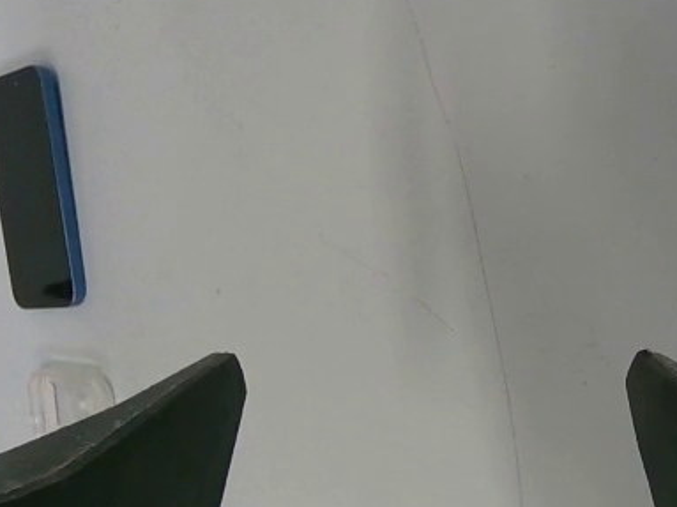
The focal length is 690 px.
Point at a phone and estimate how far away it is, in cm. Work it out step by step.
Pixel: (20, 99)
Edge pixels: (16, 71), (51, 305)
Span in the image = √((51 − 16)² + (305 − 71)²) = 237 px
Actual span ≈ 14.5 cm
Distance = focal length × actual span ÷ span in the image = 690 × 14.5 ÷ 237 = 42.2 cm
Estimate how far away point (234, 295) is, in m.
0.360
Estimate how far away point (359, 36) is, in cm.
30.1
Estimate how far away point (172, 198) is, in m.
0.375
